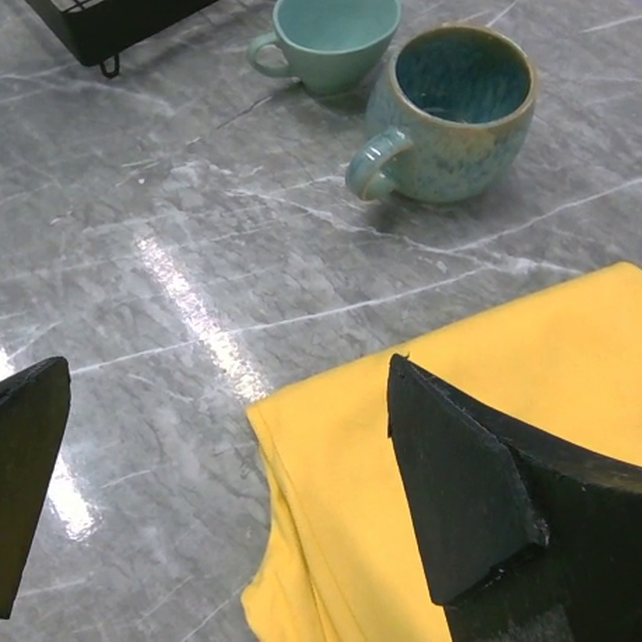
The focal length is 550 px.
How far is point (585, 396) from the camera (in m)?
0.307
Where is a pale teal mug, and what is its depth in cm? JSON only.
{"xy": [339, 18], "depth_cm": 43.9}
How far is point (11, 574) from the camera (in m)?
0.114
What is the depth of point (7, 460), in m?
0.111
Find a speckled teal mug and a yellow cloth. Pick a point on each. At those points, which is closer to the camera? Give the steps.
Speckled teal mug: at (458, 97), depth ≈ 40.7 cm
Yellow cloth: at (514, 392), depth ≈ 31.4 cm
Compare the depths: 31.4 < 40.7
Closer to the camera: yellow cloth
